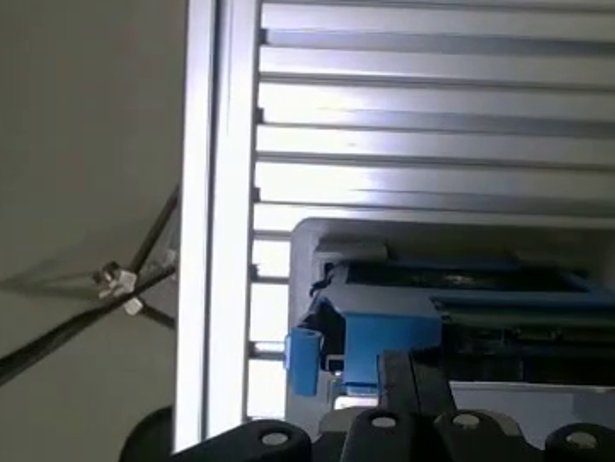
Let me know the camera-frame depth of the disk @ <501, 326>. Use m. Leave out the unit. 0.199
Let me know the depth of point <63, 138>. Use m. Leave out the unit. 1.179
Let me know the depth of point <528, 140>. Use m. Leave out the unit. 0.332
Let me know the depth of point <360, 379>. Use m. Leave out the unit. 0.189
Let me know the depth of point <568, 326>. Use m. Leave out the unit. 0.199
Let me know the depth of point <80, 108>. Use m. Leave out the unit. 1.171
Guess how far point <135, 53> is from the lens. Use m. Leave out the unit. 1.153
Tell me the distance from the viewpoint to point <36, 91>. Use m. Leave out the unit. 1.179
